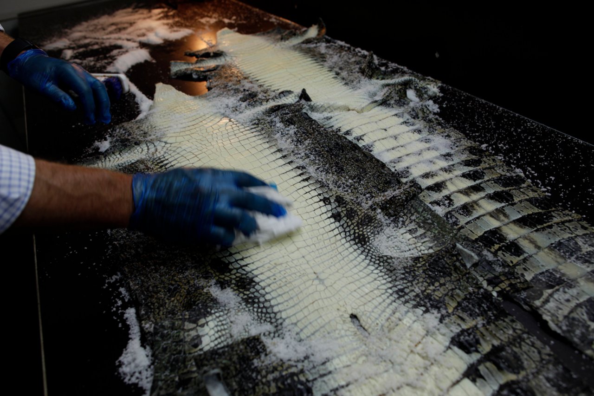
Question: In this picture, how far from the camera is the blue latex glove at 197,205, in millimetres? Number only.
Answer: 477

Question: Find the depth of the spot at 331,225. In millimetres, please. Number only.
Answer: 561

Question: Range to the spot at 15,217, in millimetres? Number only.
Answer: 398

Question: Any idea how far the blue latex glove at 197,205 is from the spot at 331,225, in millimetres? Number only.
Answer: 189

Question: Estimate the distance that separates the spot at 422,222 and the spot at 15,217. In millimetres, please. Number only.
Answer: 484

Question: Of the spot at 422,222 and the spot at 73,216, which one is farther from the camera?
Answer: spot at 422,222

